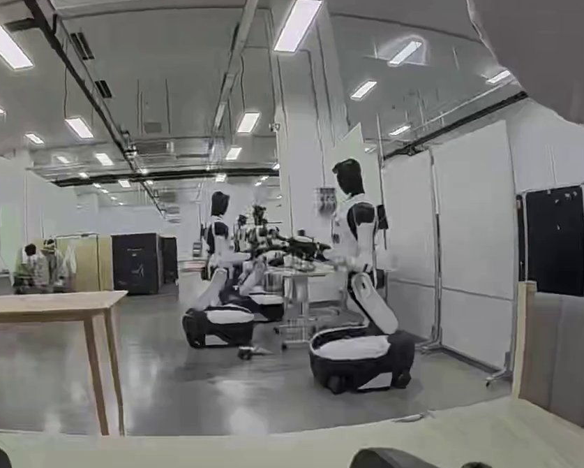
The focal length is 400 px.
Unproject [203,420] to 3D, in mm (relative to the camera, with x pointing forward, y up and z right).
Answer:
(2124, -1099, -483)

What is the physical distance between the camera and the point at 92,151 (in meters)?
8.07

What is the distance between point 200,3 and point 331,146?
3197 millimetres

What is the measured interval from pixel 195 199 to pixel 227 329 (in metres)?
5.34

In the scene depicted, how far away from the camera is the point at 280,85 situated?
20.524 feet

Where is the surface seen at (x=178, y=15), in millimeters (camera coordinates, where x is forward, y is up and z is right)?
(6104, 3871, -1737)

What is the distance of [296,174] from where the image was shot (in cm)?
624.3

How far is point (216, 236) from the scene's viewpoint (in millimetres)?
3817

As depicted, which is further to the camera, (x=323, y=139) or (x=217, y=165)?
(x=217, y=165)

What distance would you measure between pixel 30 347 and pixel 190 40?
611.2 cm

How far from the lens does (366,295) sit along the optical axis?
2723mm

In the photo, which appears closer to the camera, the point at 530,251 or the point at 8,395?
the point at 8,395

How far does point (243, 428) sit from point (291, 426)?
0.27m

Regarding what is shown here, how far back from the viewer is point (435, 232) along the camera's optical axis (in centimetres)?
354.4

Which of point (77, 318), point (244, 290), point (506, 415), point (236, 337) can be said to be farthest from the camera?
point (244, 290)

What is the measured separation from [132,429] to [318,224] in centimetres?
464.2

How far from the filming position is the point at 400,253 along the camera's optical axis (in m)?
4.18

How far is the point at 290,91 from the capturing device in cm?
628.8

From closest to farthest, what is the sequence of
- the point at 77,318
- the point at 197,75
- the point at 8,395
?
the point at 77,318 < the point at 8,395 < the point at 197,75

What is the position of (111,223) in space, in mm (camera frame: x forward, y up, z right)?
(8002, 270, -3882)

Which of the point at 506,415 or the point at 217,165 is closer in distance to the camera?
the point at 506,415

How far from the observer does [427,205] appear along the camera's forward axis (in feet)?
12.02

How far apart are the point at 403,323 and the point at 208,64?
6.51 meters
